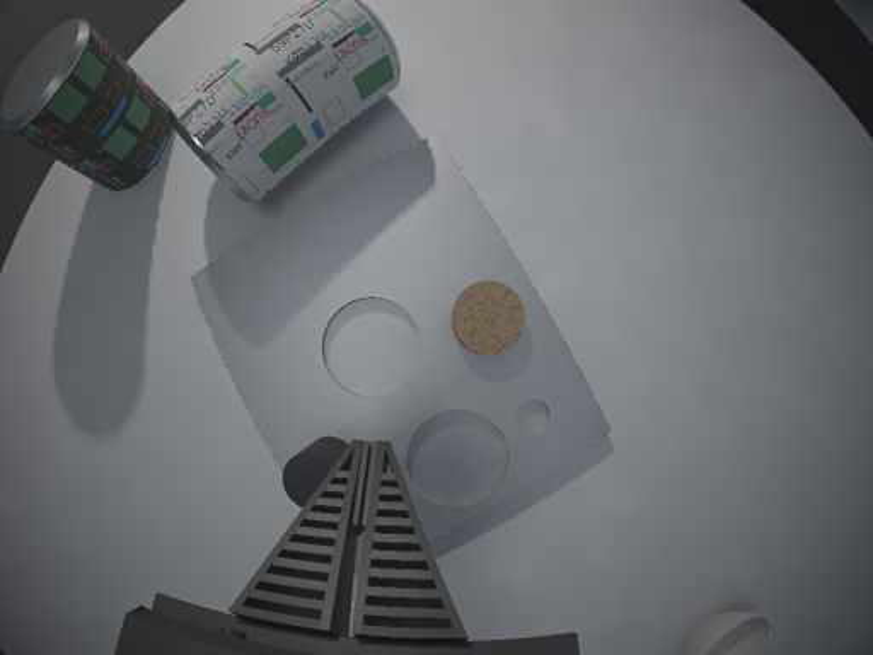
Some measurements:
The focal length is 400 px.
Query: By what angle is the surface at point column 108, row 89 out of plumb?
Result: Roughly 0 deg
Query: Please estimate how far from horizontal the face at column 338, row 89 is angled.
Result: Roughly 66 deg
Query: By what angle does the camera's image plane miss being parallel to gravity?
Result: Roughly 85 deg
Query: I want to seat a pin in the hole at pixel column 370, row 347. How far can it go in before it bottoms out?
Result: Roughly 0.5 centimetres
